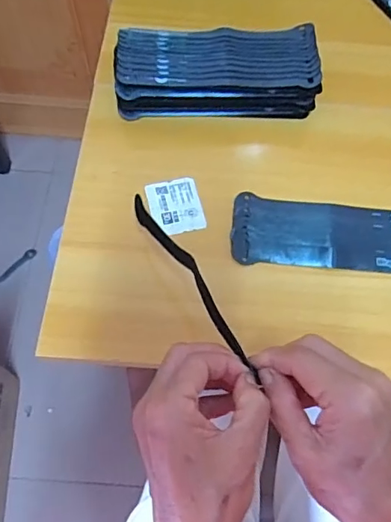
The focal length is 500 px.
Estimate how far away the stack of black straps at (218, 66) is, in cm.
51.9
